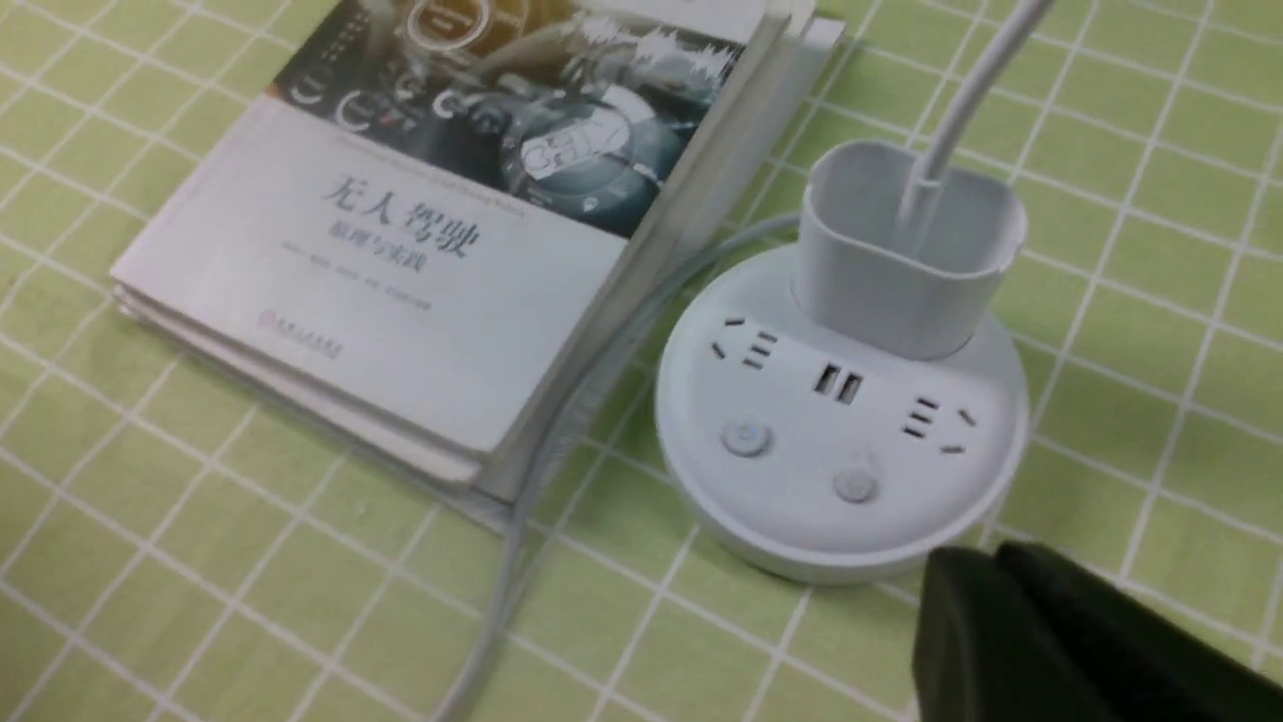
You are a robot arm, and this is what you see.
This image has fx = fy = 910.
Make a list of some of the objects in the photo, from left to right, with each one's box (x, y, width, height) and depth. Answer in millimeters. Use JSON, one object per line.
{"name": "book", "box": [111, 0, 730, 500], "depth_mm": 367}
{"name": "white round power strip", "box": [656, 246, 373, 338], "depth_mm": 318}

